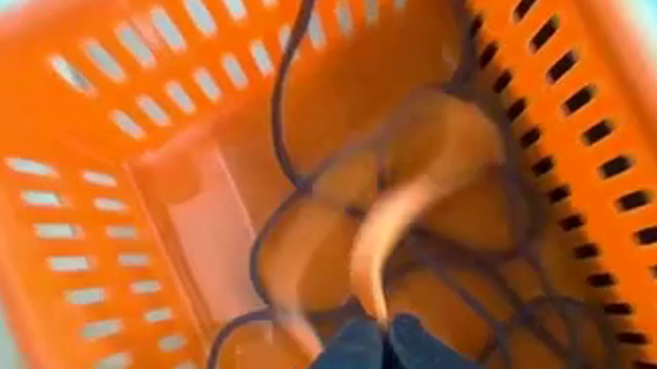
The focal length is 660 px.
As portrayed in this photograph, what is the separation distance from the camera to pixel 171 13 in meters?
0.125

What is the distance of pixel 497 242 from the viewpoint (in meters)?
0.154

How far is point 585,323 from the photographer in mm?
148

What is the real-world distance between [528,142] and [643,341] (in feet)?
0.160

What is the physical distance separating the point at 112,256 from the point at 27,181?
0.025 metres

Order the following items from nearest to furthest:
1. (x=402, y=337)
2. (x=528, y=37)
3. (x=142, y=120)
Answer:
(x=402, y=337) < (x=528, y=37) < (x=142, y=120)

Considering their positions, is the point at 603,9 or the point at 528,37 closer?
the point at 603,9

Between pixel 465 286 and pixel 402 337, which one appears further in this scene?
pixel 465 286

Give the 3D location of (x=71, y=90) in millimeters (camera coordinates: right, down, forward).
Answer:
(-51, -19, 132)

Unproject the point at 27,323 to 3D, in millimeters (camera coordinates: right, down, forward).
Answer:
(-50, 23, 107)

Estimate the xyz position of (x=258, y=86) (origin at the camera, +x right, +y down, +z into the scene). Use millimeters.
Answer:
(-16, -23, 157)

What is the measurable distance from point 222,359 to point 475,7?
98 mm

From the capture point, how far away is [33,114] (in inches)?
5.02

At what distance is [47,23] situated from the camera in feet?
0.378

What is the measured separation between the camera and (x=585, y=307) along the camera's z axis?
14.8 centimetres

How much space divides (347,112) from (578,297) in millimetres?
69

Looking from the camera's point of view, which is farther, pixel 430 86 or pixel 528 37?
pixel 430 86

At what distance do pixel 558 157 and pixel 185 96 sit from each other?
0.271 feet

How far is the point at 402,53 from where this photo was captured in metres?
0.157

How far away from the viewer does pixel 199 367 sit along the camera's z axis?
6.03 inches

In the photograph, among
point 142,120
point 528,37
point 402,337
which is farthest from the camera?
point 142,120

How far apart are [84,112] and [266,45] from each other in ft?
0.135

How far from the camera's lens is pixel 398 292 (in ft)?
0.509
